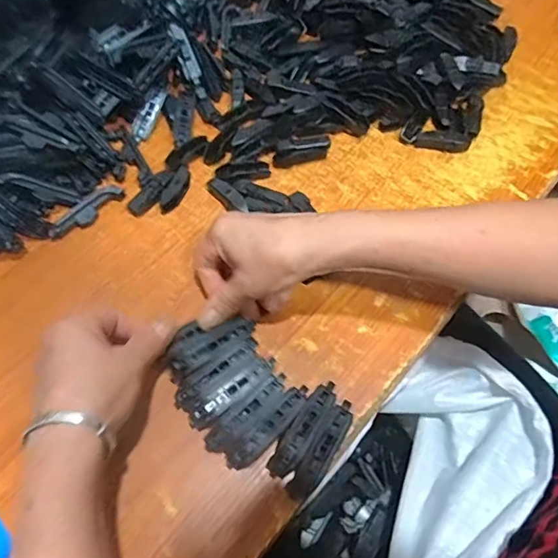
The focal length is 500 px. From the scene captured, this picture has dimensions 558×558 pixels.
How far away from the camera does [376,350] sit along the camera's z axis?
41.0 centimetres

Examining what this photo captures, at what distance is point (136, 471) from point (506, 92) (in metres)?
0.52

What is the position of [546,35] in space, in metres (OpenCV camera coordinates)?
(0.313, -0.285, 0.582)

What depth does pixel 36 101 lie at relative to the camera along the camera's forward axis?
1.466 ft

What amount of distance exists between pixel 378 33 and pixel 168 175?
27.8 centimetres

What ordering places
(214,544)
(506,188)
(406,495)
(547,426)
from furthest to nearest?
1. (506,188)
2. (406,495)
3. (547,426)
4. (214,544)

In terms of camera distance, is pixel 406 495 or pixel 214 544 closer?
pixel 214 544

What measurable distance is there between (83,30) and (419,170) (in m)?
0.36

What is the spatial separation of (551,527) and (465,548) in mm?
93

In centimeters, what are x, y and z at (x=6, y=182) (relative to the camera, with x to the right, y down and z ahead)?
(-23.8, -8.4, 43.4)

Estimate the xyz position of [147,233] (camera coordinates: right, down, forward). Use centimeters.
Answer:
(-12.0, -4.2, 45.5)

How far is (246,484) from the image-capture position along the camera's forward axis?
36.4 centimetres

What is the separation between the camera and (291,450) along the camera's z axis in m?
0.36

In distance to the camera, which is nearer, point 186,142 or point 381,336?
point 381,336

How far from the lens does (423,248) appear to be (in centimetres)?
32.5

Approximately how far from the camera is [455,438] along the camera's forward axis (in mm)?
448

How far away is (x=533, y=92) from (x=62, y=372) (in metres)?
0.54

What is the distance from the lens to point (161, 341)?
0.37m

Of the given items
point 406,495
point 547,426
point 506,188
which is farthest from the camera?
point 506,188

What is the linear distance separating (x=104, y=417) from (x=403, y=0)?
0.55m

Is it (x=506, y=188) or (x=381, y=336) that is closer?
(x=381, y=336)

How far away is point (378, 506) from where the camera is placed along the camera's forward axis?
0.48 meters

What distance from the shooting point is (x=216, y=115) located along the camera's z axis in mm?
503
